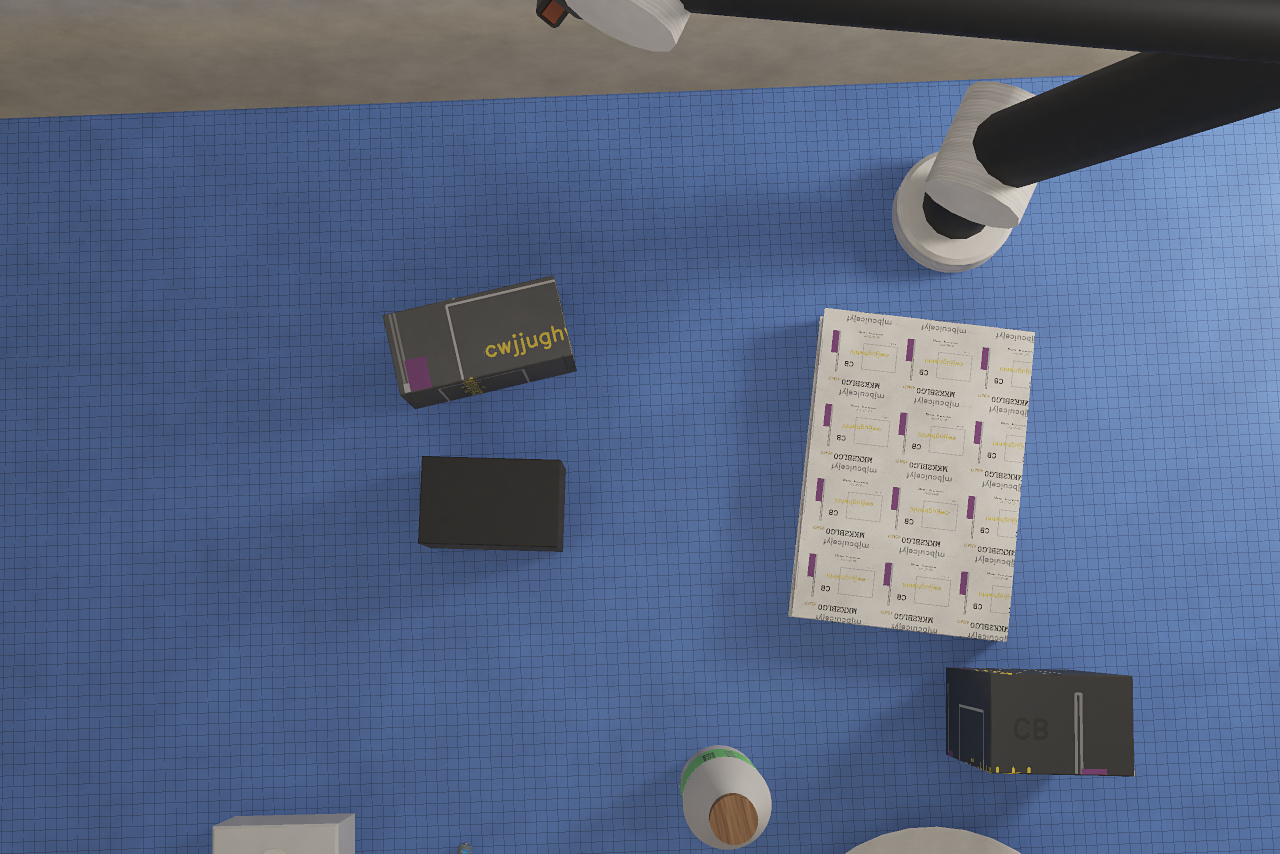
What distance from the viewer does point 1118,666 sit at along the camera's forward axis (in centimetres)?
125.2

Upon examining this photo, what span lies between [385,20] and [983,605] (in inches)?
26.26

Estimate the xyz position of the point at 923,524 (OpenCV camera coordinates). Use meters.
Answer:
(0.214, 0.073, 1.232)

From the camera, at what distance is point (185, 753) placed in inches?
49.19

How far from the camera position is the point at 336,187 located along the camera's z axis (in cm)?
130.3

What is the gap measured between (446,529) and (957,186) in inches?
17.25

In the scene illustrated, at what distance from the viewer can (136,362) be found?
128.7 centimetres

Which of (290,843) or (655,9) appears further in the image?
(290,843)

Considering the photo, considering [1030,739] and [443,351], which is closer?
[1030,739]

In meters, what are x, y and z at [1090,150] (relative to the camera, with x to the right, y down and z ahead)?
(0.269, -0.165, 0.975)

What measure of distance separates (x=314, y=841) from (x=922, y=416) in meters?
0.55

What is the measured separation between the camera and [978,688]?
112.6cm

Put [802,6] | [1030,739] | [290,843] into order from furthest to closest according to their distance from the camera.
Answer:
[290,843]
[1030,739]
[802,6]

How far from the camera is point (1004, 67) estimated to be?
150.8cm

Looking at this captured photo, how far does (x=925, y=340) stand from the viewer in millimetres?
1249

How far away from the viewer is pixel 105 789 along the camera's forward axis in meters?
1.25

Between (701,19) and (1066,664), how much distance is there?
0.60 metres
